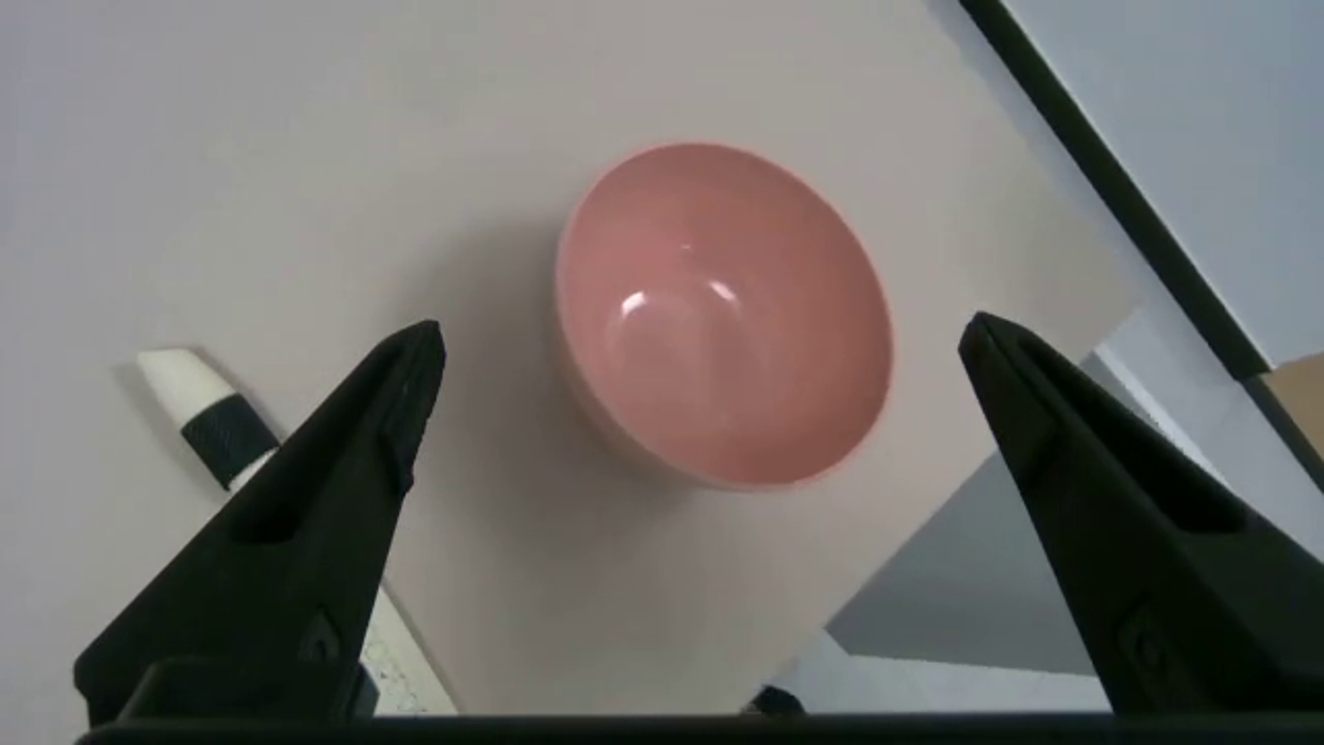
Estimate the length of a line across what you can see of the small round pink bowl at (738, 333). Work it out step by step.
Real size ≈ 15.0 cm
Edge pixels: (607, 176), (841, 458)
Size in pixels = √((841 − 607)² + (458 − 176)²) = 366 px
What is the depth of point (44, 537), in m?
0.230
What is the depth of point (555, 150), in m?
0.356
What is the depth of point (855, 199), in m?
0.426
